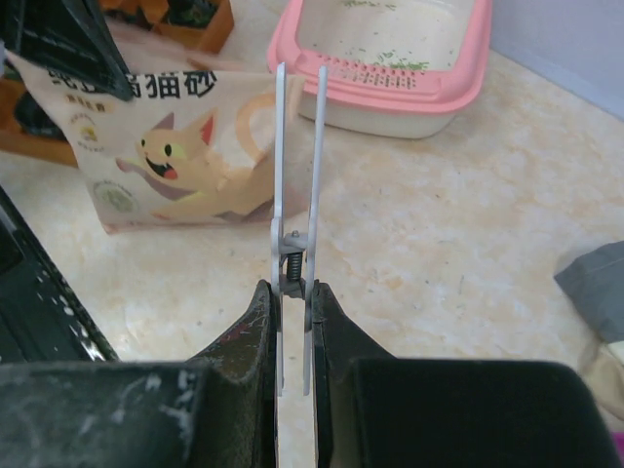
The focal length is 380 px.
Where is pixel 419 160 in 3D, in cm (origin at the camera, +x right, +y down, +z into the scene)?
(14.6, -10.4, 51.8)

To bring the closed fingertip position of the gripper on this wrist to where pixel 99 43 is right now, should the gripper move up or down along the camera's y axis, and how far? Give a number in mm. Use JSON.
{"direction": "up", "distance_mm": 167}

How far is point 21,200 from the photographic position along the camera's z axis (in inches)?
19.82

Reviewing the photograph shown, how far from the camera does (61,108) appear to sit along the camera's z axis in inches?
13.62

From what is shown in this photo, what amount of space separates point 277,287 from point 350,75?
401 millimetres

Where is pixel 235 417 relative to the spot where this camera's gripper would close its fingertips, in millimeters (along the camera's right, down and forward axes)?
(-5, 1, -106)

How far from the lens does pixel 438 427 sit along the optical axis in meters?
0.031

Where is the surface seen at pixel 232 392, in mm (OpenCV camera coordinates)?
(-9, 17, 41)

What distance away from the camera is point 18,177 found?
1.707 feet

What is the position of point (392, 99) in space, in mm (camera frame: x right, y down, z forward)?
(96, -164, 455)

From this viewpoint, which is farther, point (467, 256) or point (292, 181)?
point (292, 181)

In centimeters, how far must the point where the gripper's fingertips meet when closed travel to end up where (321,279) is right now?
29.5

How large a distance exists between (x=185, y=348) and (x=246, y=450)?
39.0 cm

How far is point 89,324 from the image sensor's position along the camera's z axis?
0.425 meters

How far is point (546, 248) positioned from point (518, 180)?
99 mm

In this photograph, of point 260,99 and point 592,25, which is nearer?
point 260,99

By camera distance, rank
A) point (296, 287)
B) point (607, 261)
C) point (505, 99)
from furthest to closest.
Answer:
point (505, 99) > point (607, 261) > point (296, 287)

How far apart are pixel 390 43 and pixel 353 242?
370 mm

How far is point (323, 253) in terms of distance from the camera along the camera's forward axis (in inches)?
18.01

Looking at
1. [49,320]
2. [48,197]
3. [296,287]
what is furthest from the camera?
[48,197]

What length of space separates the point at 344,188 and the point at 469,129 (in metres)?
0.208

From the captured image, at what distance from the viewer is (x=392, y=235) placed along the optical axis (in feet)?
1.531

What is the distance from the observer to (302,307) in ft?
1.405

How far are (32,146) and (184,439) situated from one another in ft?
2.007

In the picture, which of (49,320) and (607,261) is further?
(49,320)

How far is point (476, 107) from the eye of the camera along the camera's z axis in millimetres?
560

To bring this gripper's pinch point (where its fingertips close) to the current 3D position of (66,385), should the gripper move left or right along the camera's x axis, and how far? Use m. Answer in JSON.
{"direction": "left", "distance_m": 0.017}
